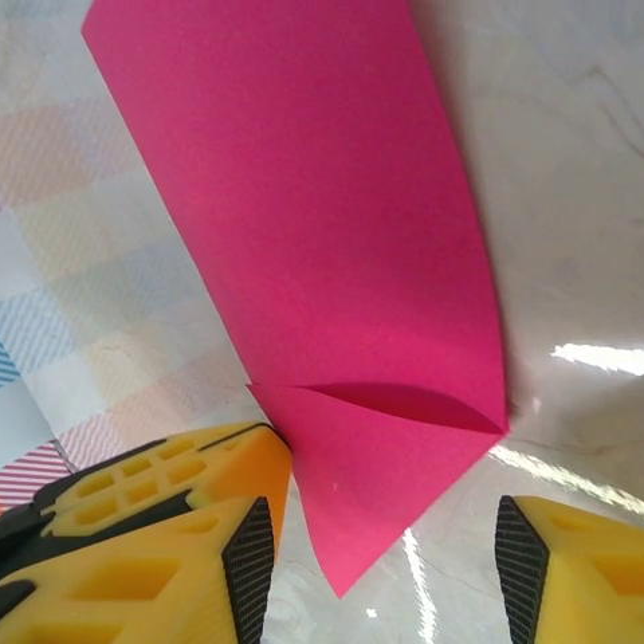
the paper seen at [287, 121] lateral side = left
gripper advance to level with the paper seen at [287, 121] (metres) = 0.038
